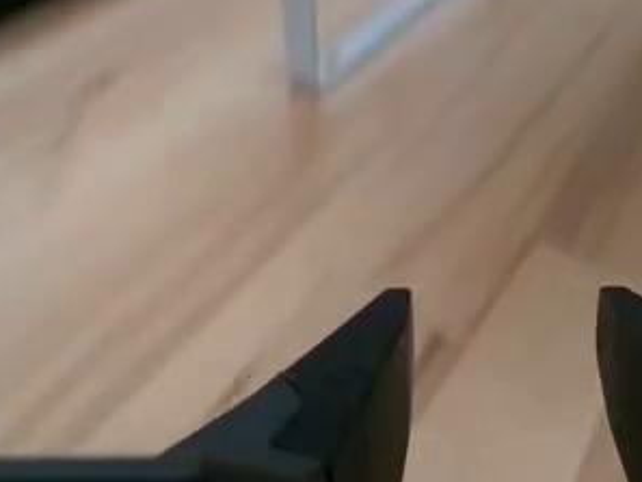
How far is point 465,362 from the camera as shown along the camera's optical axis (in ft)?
0.649

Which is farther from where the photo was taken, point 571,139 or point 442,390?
point 571,139

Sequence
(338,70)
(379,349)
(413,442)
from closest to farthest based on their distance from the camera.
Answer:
(379,349) → (413,442) → (338,70)

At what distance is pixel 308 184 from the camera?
0.248 metres

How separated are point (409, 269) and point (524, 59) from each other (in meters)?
0.133

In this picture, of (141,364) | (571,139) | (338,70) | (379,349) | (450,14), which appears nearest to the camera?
(379,349)

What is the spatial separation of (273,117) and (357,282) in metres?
0.087

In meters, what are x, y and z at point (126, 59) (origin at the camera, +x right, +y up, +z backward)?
(-0.078, 0.075, -0.302)

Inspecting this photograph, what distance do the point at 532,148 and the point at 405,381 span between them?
188 mm

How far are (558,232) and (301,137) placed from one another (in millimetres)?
101

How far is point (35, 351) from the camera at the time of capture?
0.209m

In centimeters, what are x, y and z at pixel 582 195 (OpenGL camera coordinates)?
(9.4, 1.6, -24.0)

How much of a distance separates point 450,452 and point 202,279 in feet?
0.300

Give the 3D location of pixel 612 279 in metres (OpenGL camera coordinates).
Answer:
(0.094, -0.013, -0.213)

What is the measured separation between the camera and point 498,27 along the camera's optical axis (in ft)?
1.039

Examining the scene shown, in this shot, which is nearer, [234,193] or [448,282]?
[448,282]

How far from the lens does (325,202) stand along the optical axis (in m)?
0.242

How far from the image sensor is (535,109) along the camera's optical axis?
27.4cm

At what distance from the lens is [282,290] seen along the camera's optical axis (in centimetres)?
21.8

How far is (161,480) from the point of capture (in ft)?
0.122

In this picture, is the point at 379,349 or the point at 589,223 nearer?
the point at 379,349

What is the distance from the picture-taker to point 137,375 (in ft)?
0.663

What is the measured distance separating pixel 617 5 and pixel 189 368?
0.272m
